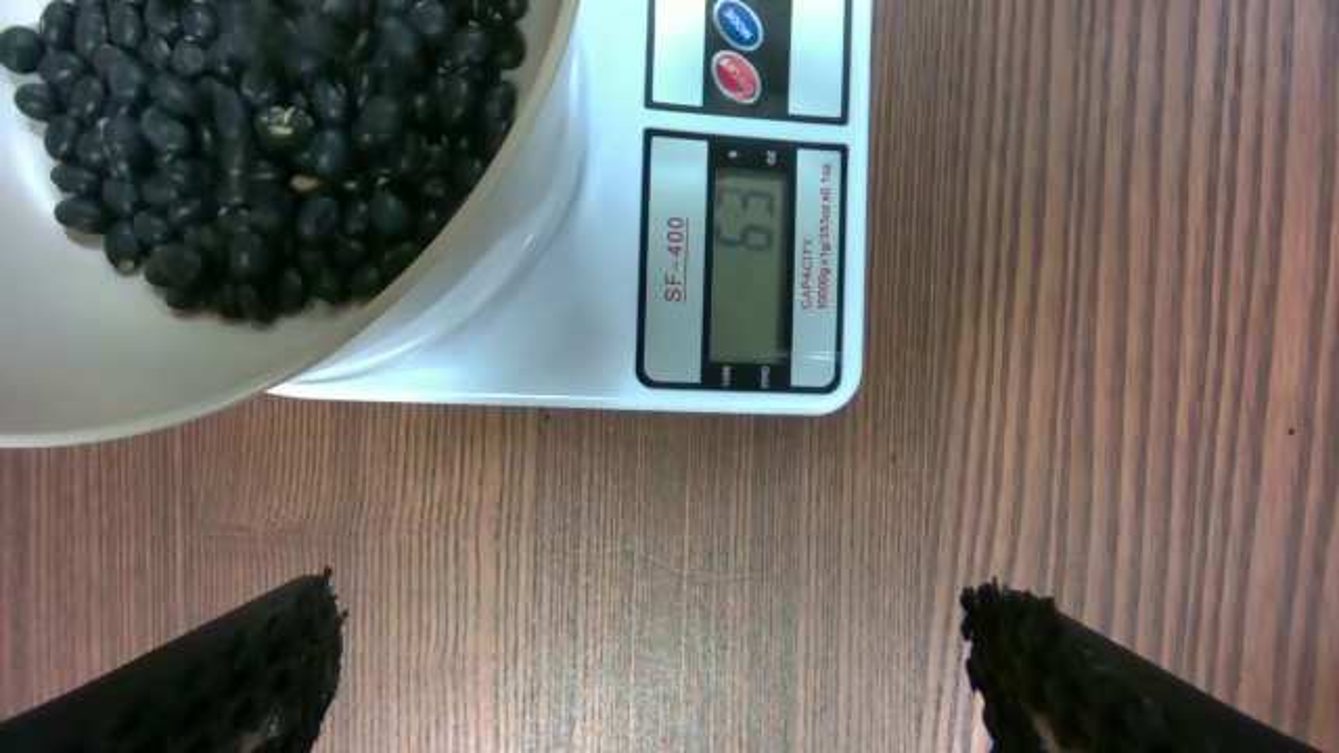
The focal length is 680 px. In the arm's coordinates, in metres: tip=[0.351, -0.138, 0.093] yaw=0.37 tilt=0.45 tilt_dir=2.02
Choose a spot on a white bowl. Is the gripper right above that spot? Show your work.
White bowl: at (118, 369)
Where the gripper would land: (681, 492)
Error right in the picture ≈ -0.108 m
Error up in the picture ≈ 0.033 m
Picture right, in the arm's axes = (cos(yaw), sin(yaw)) = (cos(0.37), sin(0.37)) = (0.932, 0.362)
Picture up, in the arm's axes = (-sin(yaw), cos(yaw)) = (-0.362, 0.932)
Move = error right * picture right + error up * picture up = -0.108 * (0.932, 0.362) + 0.033 * (-0.362, 0.932) = (-0.113, -0.008) m
New position = tip + move = (0.351, -0.138) + (-0.113, -0.008) = (0.238, -0.146) m
Length of the move = sqrt((-0.113)^2 + (-0.008)^2) = 0.113 m
Lined up (within 0.02 m)? 0.113 >= 0.02, so no
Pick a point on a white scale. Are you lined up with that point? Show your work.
White scale: at (681, 306)
Where the gripper would land: (681, 492)
Error right in the picture ≈ 0.000 m
Error up in the picture ≈ 0.052 m
Picture right, in the arm's axes = (cos(yaw), sin(yaw)) = (cos(0.37), sin(0.37)) = (0.932, 0.362)
Picture up, in the arm's axes = (-sin(yaw), cos(yaw)) = (-0.362, 0.932)
Move = error right * picture right + error up * picture up = 0.000 * (0.932, 0.362) + 0.052 * (-0.362, 0.932) = (-0.019, 0.048) m
New position = tip + move = (0.351, -0.138) + (-0.019, 0.048) = (0.332, -0.090) m
Length of the move = sqrt((-0.019)^2 + 0.048^2) = 0.052 m
Lined up (within 0.02 m)? 0.052 >= 0.02, so no
